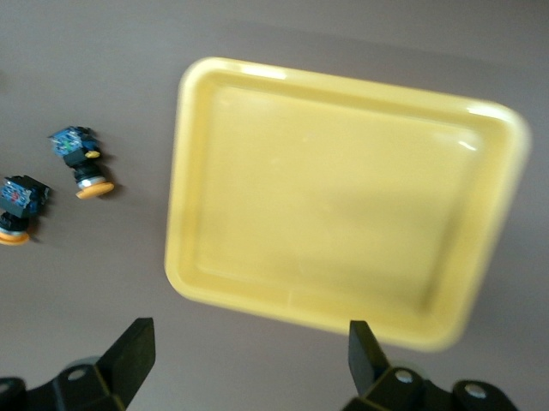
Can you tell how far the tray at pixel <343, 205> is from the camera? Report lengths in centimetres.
The camera is 36.8 cm from the tray at pixel <343, 205>.

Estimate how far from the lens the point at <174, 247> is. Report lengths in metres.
Around 0.374 m.

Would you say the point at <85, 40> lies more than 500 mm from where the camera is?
no

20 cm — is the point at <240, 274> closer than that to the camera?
no

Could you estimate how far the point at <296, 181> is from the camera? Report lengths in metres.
The point at <296, 181> sits about 0.367 m away.

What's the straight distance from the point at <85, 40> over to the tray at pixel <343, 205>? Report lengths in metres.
About 0.337 m, straight-line.

